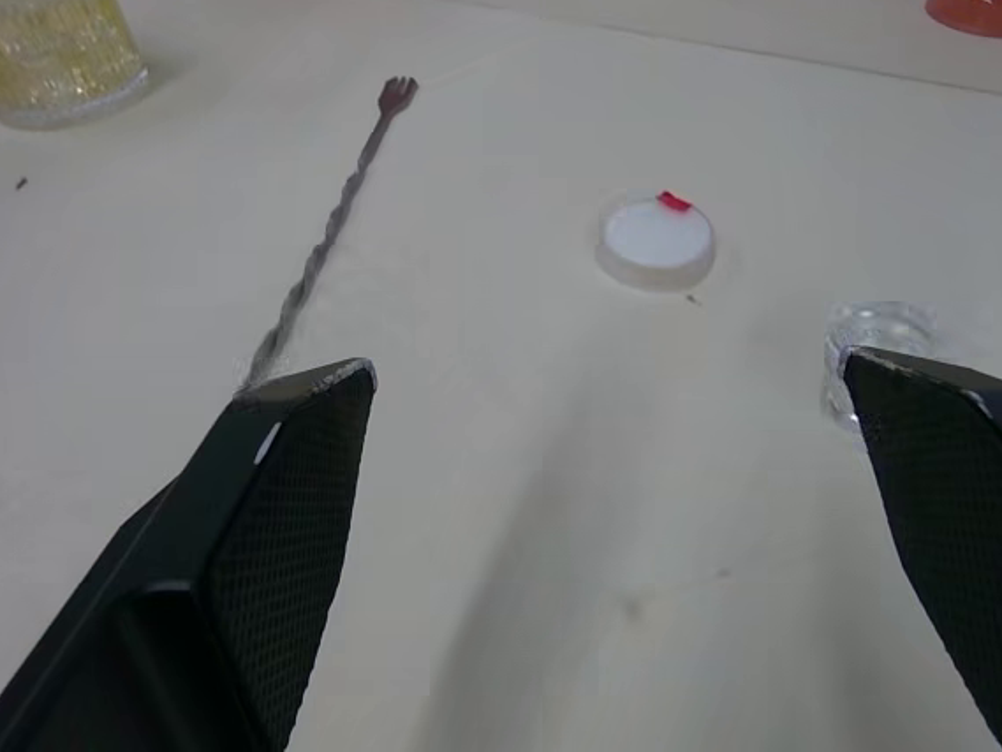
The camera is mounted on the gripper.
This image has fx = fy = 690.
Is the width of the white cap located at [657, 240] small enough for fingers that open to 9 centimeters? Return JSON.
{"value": true}
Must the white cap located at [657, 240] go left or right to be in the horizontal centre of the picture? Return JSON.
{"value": "left"}
